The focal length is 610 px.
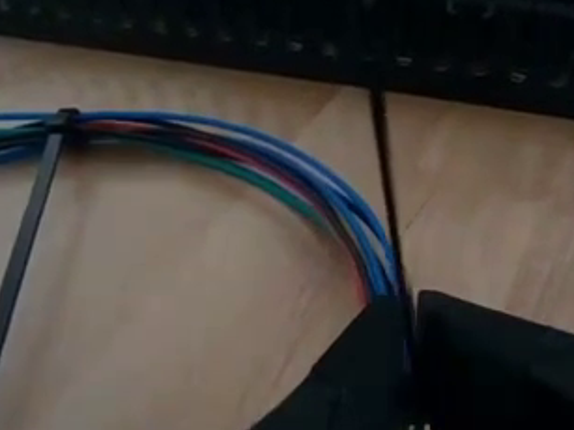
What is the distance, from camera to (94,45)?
0.266m

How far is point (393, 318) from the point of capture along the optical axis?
0.085 m

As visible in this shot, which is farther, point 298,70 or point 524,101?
point 298,70

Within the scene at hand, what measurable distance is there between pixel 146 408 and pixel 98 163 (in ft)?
0.316

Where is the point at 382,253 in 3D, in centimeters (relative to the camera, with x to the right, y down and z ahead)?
(2.7, 1.1, 16.9)

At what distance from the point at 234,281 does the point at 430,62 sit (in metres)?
0.114

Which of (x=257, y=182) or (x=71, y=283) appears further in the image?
(x=257, y=182)

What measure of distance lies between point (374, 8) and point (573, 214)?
101mm

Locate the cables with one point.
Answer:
(311, 167)

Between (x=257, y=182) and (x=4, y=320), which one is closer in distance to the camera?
(x=4, y=320)

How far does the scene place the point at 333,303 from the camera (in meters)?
0.161

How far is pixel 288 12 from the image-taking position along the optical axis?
0.749ft

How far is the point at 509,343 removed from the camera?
0.066 metres

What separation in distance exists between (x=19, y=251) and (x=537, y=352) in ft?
0.509

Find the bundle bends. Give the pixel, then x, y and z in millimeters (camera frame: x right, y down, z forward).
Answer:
[384, 273], at (27, 16, 163)

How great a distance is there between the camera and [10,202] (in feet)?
0.651

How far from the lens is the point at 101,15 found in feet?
0.841

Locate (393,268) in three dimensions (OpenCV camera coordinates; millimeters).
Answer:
(30, 15, 167)

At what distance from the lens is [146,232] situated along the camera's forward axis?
185mm
